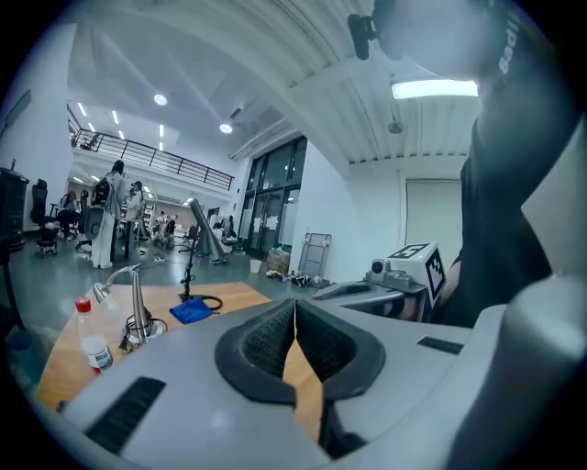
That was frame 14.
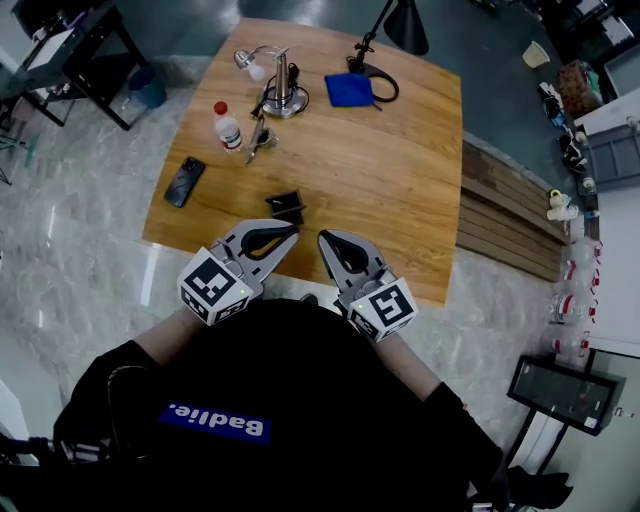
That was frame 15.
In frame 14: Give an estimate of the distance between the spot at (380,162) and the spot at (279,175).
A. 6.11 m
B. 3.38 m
B
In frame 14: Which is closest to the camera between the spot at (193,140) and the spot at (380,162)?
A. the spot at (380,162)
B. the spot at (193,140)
A
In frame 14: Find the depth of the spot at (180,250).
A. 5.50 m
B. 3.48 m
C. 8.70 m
B
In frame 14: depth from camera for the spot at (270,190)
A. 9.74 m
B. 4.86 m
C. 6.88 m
B
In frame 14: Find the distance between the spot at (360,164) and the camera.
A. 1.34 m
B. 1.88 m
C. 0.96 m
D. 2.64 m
D
